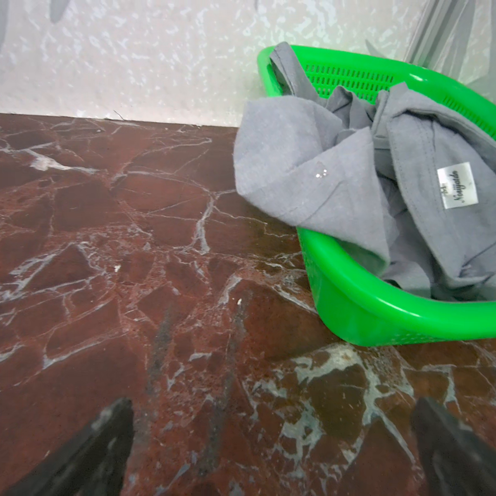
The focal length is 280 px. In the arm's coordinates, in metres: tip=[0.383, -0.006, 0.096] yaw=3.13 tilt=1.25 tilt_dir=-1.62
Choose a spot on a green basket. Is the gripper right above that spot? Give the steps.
Green basket: at (485, 309)
Spot straight below the gripper: (249, 463)
Error right in the image ≈ 0.101 m
Error up in the image ≈ 0.040 m
Image right, in the arm's axes = (cos(yaw), sin(yaw)) = (cos(3.13), sin(3.13)) = (-1.000, 0.012)
Image up, in the arm's axes = (-sin(yaw), cos(yaw)) = (-0.012, -1.000)
Move = error right * image right + error up * image up = 0.101 * (-1.000, 0.012) + 0.040 * (-0.012, -1.000) = (-0.101, -0.039) m
Goal = tip + move = (0.383, -0.006) + (-0.101, -0.039) = (0.282, -0.045) m
Length of the move = sqrt((-0.101)^2 + (-0.039)^2) = 0.108 m
Lined up (within 0.02 m)? 0.108 >= 0.02, so no
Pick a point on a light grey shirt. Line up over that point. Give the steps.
Light grey shirt: at (312, 171)
Spot straight below the gripper: (249, 463)
Error right in the image ≈ 0.020 m
Error up in the image ≈ 0.092 m
Image right, in the arm's axes = (cos(yaw), sin(yaw)) = (cos(3.13), sin(3.13)) = (-1.000, 0.012)
Image up, in the arm's axes = (-sin(yaw), cos(yaw)) = (-0.012, -1.000)
Move = error right * image right + error up * image up = 0.020 * (-1.000, 0.012) + 0.092 * (-0.012, -1.000) = (-0.021, -0.092) m
Goal = tip + move = (0.383, -0.006) + (-0.021, -0.092) = (0.362, -0.098) m
Length of the move = sqrt((-0.021)^2 + (-0.092)^2) = 0.094 m
Lined up before moving (within 0.02 m)? 0.094 >= 0.02, so no
